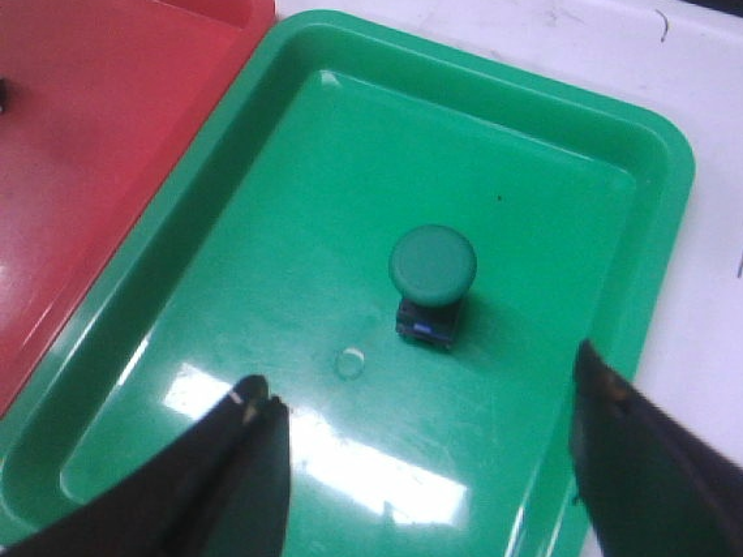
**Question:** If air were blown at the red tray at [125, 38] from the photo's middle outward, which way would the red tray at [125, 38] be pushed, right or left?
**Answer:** left

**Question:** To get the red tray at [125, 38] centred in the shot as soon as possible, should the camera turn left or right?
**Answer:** left

